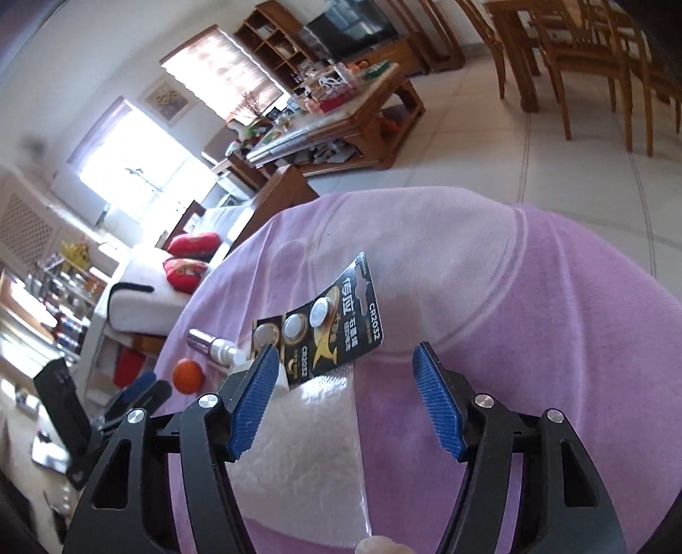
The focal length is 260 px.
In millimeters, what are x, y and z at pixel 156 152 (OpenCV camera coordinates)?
(-2340, -1674, 2384)

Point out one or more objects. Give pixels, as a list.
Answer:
- clear plastic wrapper [315,431]

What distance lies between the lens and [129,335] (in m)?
0.751

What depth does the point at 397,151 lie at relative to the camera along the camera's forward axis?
1.534 meters

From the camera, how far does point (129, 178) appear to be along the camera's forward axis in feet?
7.375

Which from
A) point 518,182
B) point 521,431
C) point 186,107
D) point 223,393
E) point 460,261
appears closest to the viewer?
point 521,431

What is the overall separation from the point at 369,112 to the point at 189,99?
2.868 meters

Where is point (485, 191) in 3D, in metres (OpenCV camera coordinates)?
(0.638, -0.419, 1.005)

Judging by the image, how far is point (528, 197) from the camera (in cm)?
86.2

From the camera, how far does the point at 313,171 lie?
6.152 ft

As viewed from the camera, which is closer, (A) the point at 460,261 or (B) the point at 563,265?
(B) the point at 563,265

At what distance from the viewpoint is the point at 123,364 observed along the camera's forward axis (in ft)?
2.574

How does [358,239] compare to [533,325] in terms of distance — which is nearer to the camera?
[533,325]

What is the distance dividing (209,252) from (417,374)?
1630 mm

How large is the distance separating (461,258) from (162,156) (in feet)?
12.026

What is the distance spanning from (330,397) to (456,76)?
2711mm

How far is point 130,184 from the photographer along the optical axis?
2.275 m

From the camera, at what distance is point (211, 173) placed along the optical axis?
2964 mm
